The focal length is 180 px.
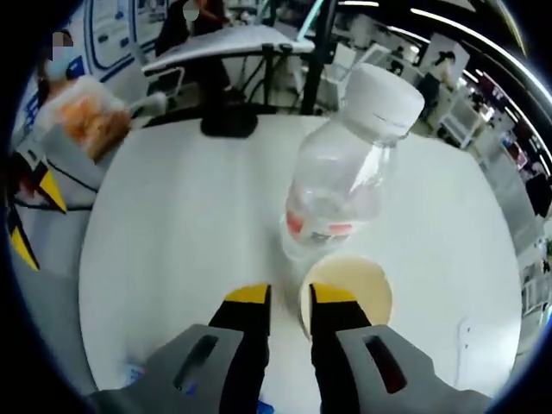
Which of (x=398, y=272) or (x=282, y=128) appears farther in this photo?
(x=282, y=128)

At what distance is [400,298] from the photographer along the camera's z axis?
166 millimetres

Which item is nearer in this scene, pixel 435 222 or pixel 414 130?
pixel 435 222

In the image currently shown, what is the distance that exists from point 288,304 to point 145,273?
0.160 m

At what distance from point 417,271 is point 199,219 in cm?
28.8

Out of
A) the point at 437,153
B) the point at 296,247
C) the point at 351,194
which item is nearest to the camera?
the point at 351,194

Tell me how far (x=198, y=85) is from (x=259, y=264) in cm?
153.8

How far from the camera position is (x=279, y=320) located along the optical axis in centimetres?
14.9

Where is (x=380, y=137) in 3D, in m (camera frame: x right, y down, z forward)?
(0.038, -0.025, 0.062)

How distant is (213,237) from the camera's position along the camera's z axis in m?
0.186

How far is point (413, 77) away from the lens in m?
2.098

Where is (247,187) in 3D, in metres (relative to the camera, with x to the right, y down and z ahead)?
(-0.047, -0.018, 0.225)

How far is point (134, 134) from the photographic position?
264 millimetres

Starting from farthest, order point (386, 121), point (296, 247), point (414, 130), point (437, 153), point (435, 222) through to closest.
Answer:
1. point (414, 130)
2. point (437, 153)
3. point (435, 222)
4. point (296, 247)
5. point (386, 121)

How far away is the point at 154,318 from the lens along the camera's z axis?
125 millimetres

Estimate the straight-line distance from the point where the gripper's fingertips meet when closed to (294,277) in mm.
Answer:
51

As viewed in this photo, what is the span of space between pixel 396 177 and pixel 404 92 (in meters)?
0.277

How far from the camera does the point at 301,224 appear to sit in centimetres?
11.2

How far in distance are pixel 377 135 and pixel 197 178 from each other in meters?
0.223

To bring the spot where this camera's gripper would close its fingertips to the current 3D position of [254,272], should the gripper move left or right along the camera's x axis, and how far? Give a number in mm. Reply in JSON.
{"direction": "left", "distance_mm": 42}

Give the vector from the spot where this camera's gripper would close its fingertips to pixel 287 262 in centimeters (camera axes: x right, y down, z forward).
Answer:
(-0.8, 0.7, 5.4)

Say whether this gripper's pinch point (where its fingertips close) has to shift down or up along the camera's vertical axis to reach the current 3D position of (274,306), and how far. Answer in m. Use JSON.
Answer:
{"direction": "down", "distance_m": 0.045}

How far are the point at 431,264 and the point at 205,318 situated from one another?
0.298 meters

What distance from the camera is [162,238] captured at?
174mm

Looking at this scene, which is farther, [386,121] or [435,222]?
[435,222]

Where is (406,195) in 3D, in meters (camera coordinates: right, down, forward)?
(0.203, -0.011, 0.256)

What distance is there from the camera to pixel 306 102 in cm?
43.1
